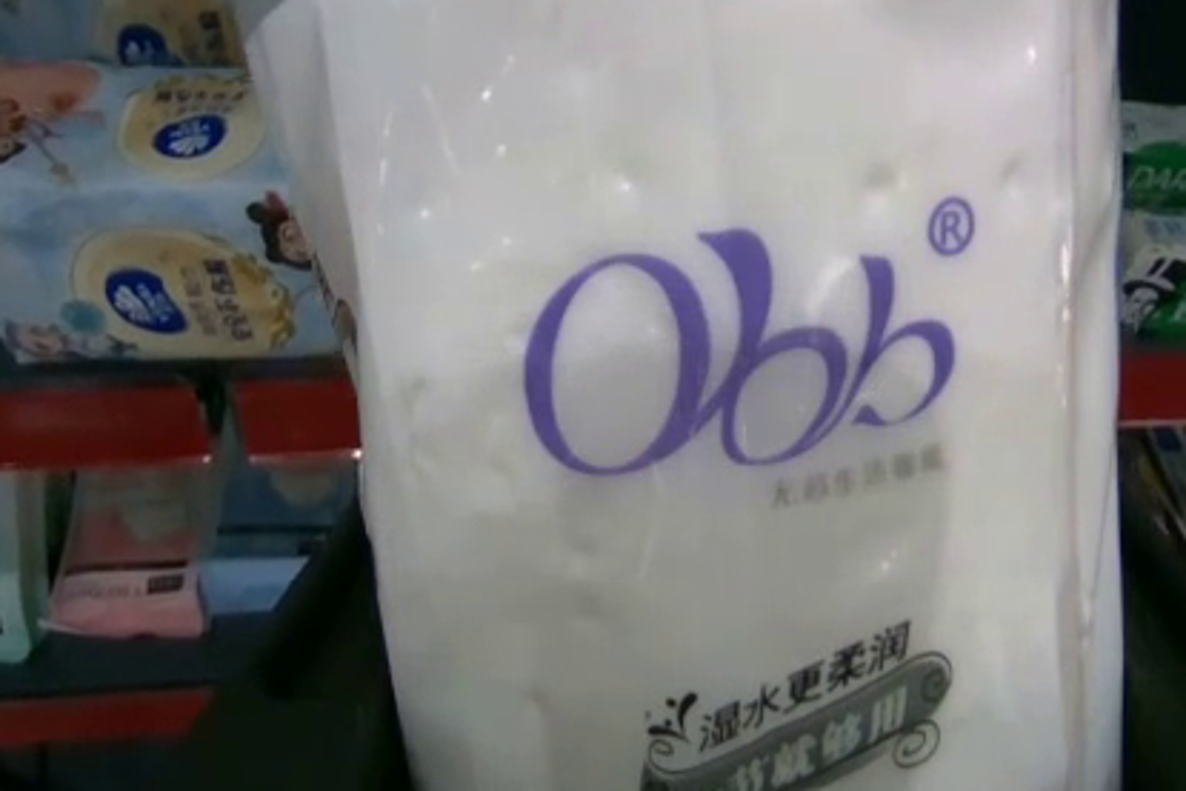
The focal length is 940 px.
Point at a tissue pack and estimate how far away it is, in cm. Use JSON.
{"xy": [78, 178], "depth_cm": 32.9}
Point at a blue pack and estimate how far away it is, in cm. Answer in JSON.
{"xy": [118, 1], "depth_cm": 42.3}
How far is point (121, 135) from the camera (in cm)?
34.0
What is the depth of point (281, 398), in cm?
41.5
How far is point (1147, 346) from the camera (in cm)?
46.9
